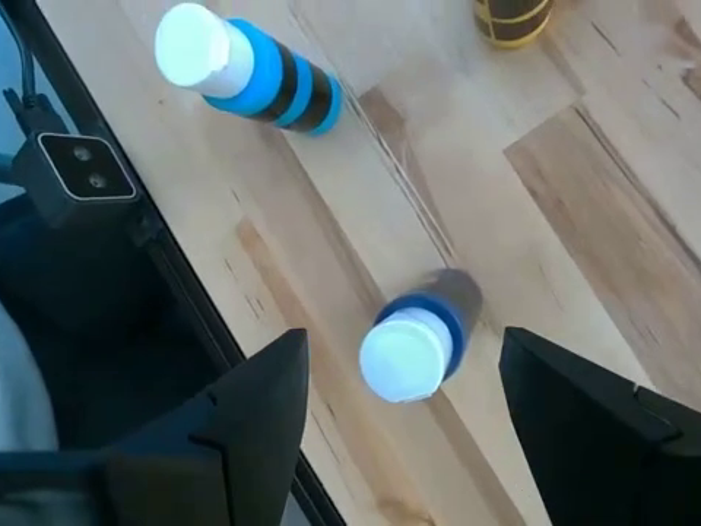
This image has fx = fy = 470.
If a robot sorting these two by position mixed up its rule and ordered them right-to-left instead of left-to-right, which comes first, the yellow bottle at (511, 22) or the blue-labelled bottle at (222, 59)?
the yellow bottle
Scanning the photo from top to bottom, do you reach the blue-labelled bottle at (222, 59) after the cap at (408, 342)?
no
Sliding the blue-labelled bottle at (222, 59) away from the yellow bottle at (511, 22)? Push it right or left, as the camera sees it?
left
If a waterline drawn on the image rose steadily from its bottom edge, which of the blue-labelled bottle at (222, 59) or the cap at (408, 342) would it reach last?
the blue-labelled bottle
